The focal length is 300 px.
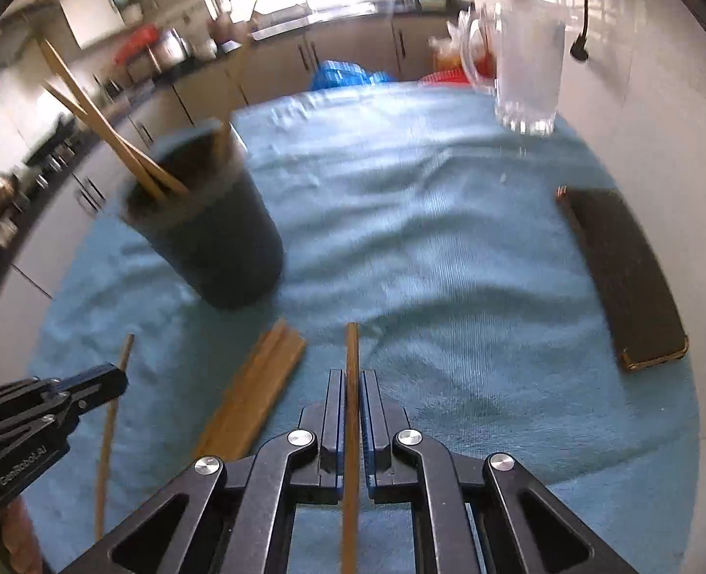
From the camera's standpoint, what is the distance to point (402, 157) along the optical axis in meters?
0.264

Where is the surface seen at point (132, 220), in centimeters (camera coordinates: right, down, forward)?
(-11.6, -3.7, 12.3)

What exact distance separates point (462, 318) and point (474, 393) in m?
0.045

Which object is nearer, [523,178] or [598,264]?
[598,264]

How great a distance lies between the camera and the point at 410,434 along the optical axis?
0.079 m

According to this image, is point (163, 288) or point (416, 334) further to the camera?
point (163, 288)

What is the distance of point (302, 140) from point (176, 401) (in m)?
0.299

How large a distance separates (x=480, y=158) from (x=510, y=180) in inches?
1.50

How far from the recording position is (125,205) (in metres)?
0.134

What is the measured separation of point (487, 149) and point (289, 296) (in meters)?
0.236

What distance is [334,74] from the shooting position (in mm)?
670

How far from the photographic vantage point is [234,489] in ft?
0.190

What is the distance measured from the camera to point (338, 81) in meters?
0.654

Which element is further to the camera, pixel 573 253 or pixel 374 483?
pixel 573 253

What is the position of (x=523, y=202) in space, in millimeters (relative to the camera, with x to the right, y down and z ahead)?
(140, -70, 211)

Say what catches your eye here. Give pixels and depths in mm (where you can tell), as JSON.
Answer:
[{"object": "clear glass pitcher", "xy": [528, 62]}, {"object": "flat dark case", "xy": [625, 276]}, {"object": "cup", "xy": [207, 227], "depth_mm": 141}]

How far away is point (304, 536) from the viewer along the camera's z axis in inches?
4.45

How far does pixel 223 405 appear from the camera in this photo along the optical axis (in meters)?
0.157
